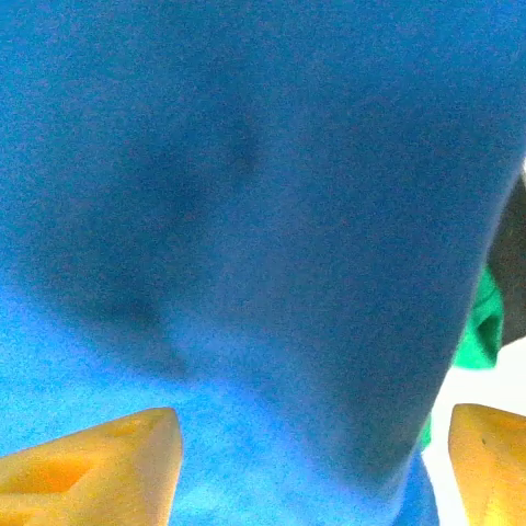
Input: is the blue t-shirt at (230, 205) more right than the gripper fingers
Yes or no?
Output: No.
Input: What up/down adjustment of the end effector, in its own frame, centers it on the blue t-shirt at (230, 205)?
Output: Just 40 millimeters up.
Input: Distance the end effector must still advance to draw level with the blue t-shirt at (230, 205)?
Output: 32 millimeters forward.
